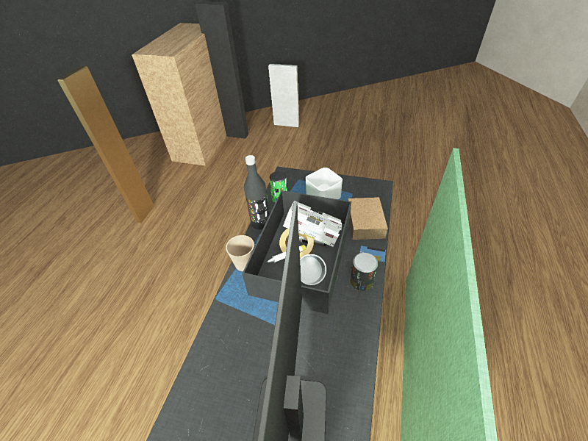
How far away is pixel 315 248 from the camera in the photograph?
1.177 meters

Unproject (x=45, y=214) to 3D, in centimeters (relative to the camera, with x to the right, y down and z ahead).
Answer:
(-179.2, -4.5, 239.4)

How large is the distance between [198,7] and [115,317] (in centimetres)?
205.8

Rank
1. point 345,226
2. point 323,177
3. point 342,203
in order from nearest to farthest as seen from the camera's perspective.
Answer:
point 345,226 < point 342,203 < point 323,177

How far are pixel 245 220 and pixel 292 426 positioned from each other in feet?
5.511

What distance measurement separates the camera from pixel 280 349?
1.689 ft

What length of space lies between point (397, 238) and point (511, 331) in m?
0.758

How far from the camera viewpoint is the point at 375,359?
906 mm

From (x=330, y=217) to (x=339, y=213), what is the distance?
4.90 inches

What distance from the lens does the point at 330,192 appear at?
4.231 ft

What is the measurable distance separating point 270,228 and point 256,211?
0.083 meters

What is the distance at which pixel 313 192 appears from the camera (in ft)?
4.307

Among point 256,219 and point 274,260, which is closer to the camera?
point 274,260

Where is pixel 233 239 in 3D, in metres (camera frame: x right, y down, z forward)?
(-0.202, 0.062, 1.106)

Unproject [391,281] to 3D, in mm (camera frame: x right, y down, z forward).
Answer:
(552, 344, 1884)

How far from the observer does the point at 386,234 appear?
118.1 centimetres

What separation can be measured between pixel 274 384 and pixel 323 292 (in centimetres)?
47.3

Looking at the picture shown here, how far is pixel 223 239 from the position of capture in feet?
7.074

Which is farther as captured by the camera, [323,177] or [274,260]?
[323,177]

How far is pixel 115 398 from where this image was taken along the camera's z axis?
59.71 inches

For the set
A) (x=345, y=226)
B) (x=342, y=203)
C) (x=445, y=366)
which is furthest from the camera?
(x=342, y=203)

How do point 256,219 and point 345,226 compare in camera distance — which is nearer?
point 345,226

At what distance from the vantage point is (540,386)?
58.07 inches
